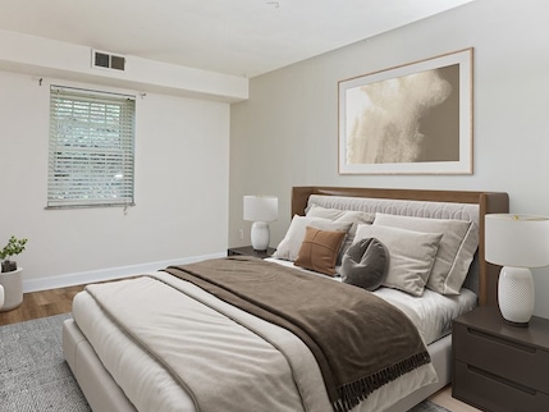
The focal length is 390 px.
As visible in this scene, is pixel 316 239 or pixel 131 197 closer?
pixel 316 239

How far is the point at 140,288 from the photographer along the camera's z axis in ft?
8.27

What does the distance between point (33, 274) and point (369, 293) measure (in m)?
3.68

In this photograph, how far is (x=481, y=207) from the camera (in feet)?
8.70

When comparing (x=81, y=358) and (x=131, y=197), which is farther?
(x=131, y=197)

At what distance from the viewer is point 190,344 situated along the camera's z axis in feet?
5.65

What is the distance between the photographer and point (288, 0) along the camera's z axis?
9.64ft

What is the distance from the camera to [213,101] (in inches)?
213

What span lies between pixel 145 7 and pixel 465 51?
8.32 feet

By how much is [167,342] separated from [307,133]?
3.11m

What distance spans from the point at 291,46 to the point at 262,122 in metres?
1.24

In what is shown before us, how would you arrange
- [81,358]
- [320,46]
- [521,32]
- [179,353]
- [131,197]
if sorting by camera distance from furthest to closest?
[131,197] → [320,46] → [521,32] → [81,358] → [179,353]

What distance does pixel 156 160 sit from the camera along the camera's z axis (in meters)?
5.00

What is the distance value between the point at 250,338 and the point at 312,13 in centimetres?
261

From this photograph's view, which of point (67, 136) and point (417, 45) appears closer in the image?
point (417, 45)

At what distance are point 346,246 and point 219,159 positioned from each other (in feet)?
9.69

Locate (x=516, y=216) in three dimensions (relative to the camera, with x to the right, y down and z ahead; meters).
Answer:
(1.39, 0.06, 2.28)

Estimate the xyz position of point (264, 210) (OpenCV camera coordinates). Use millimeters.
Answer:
(-108, 40, 4073)

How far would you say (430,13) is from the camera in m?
3.12

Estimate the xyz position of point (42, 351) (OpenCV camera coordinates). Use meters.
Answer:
(-1.67, 1.04, 2.87)

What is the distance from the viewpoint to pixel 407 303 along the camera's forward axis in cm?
238

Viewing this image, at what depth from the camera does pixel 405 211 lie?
3266mm

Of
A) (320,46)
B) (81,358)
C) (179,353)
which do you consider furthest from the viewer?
(320,46)
